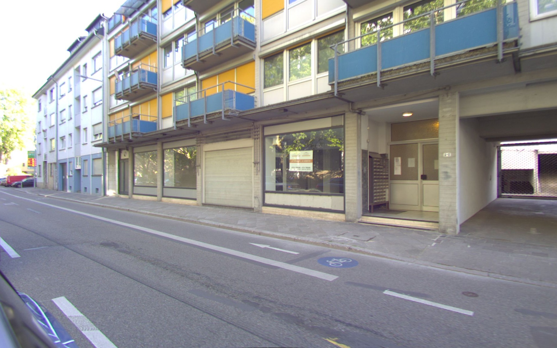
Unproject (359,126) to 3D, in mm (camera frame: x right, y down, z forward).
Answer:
(2544, -1341, 8658)

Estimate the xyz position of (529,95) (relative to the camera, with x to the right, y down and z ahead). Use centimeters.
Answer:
(572, -168, 648)

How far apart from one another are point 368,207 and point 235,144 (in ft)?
20.1

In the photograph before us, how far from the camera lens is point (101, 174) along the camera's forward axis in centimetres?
2185

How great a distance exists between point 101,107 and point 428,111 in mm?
23373

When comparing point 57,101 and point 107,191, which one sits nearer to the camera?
point 107,191

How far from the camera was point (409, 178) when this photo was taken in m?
10.0

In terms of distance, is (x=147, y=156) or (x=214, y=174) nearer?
(x=214, y=174)

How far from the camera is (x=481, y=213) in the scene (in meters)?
10.2

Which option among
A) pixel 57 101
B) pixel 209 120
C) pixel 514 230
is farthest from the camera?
pixel 57 101

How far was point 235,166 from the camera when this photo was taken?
12.4 m

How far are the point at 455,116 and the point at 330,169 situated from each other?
8469mm

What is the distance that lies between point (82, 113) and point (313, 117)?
2507 cm

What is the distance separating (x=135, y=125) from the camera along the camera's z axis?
15814mm

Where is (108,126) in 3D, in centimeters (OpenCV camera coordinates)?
(-1267, -350, 2209)

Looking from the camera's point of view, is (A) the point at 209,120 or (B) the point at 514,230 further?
(A) the point at 209,120

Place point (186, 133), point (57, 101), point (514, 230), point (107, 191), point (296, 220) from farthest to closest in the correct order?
1. point (57, 101)
2. point (107, 191)
3. point (186, 133)
4. point (296, 220)
5. point (514, 230)

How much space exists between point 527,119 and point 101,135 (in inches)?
1009

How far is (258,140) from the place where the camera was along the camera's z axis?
37.2 feet

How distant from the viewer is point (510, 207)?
39.3 ft

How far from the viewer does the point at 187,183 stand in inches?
880

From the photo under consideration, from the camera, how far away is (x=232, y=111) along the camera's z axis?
1057 cm

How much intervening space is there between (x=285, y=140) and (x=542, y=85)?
8.10 metres
